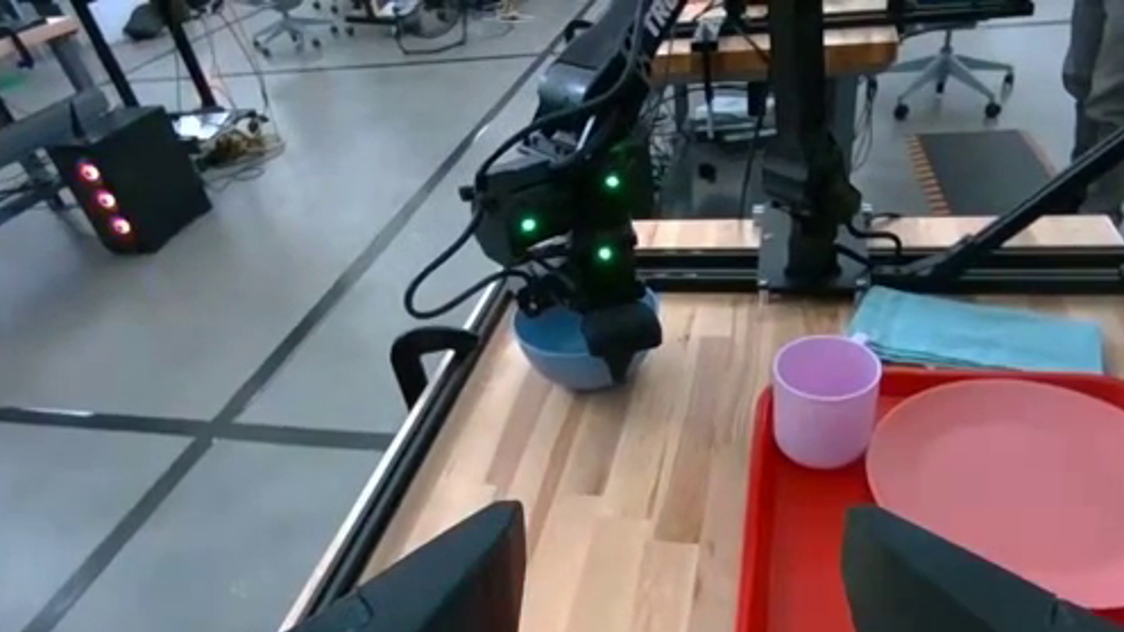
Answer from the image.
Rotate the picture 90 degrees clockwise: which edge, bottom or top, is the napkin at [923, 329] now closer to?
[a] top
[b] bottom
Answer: b
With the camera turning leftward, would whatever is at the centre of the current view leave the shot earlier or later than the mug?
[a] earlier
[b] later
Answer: b
